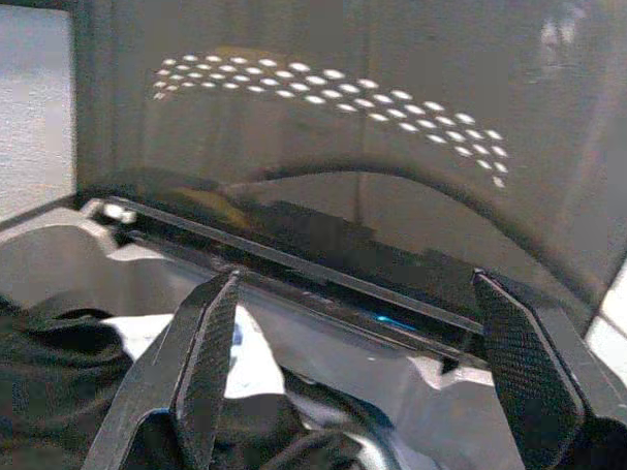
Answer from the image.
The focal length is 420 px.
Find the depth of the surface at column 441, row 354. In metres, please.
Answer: 0.278 metres.
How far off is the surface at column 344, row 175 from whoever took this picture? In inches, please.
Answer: 11.2 inches.
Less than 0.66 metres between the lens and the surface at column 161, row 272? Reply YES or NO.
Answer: YES.
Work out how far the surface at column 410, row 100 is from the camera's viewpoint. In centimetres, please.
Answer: 24.9 centimetres.
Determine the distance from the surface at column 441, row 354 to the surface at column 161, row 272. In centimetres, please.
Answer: 22.3 centimetres.
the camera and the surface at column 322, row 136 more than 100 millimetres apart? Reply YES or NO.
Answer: YES.
